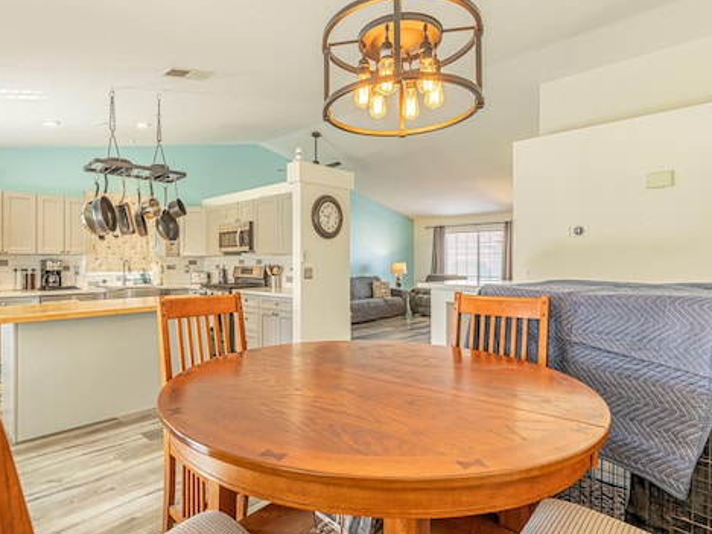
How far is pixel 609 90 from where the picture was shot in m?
3.78

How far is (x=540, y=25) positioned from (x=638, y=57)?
3.35ft

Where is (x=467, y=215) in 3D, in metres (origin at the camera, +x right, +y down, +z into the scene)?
(2.49, -1.18, 10.10)

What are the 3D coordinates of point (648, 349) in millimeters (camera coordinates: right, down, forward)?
(909, 256, 1448)

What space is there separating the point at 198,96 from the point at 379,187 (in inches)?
220

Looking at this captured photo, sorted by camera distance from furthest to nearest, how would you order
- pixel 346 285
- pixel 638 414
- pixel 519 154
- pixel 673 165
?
pixel 346 285 > pixel 519 154 > pixel 673 165 > pixel 638 414

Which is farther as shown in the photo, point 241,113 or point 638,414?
point 241,113

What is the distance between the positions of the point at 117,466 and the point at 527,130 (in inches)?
224

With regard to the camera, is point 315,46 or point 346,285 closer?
point 315,46

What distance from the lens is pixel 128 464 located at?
2.49 m

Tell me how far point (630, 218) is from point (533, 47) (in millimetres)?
1556

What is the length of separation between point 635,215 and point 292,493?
11.7 feet

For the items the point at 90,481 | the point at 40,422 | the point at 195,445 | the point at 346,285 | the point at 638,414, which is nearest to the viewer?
the point at 195,445

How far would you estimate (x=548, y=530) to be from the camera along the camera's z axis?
1127mm

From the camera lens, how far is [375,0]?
52.5 inches

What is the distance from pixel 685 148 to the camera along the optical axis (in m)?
3.26

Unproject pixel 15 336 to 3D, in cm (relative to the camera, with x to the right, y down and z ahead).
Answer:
(-224, 46, 270)

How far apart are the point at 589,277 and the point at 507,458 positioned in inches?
129

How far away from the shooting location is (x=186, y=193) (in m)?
6.36

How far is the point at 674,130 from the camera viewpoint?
3.31 meters

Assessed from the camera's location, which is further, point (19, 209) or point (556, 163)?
point (19, 209)

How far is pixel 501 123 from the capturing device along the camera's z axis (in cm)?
569

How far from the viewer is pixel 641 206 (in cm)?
348
